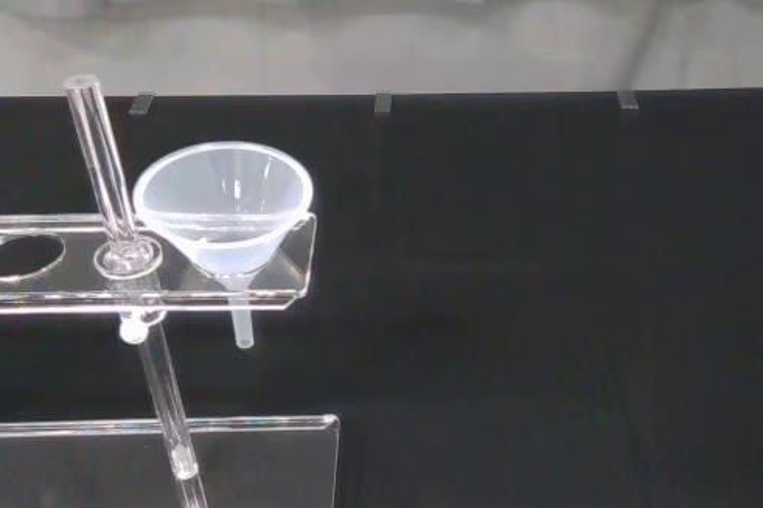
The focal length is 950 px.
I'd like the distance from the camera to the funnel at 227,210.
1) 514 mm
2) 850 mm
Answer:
1)
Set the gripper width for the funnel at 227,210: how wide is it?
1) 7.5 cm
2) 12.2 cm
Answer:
1)
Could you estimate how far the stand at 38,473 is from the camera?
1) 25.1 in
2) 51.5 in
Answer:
1)
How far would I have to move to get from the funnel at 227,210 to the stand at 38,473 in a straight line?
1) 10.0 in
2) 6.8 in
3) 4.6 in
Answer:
1)
